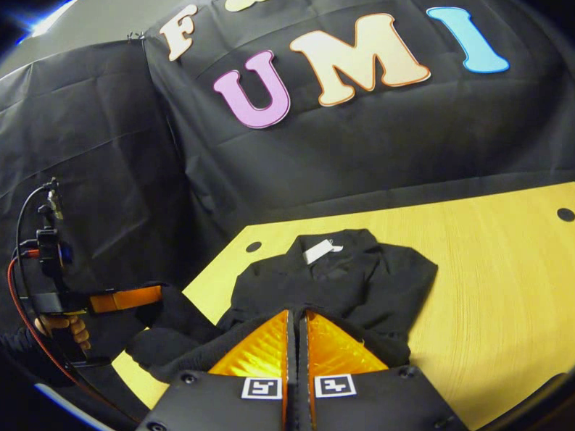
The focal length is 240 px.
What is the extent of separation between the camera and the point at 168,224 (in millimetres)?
957

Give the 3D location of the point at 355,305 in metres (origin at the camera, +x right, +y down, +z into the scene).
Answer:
(0.101, 0.149, 0.321)

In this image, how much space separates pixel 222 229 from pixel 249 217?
0.608 ft

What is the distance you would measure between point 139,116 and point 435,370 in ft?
4.33

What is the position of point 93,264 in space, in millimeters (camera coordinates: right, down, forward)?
(-691, 183, 623)

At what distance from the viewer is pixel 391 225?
21.01 inches

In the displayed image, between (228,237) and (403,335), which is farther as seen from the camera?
(228,237)

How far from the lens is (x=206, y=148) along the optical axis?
988 millimetres

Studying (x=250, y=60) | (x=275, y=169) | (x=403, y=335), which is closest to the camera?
(x=403, y=335)

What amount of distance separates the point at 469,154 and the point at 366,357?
0.75 meters

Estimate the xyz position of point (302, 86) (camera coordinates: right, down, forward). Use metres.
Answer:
(0.047, -0.471, 0.666)

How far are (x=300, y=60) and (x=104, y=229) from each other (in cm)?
94.4

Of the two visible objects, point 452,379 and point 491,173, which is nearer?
point 452,379

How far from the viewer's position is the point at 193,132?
0.97 m

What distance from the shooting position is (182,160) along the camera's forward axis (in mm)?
1055

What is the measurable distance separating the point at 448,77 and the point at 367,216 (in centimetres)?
52.9

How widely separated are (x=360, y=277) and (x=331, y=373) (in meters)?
0.32

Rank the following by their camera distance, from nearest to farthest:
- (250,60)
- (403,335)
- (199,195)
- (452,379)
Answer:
(452,379)
(403,335)
(250,60)
(199,195)

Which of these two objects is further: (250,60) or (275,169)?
(275,169)

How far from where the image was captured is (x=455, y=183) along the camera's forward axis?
2.047 feet

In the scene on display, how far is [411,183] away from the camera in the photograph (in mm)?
701

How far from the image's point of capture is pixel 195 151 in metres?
1.02

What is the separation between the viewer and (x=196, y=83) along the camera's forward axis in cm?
81.2
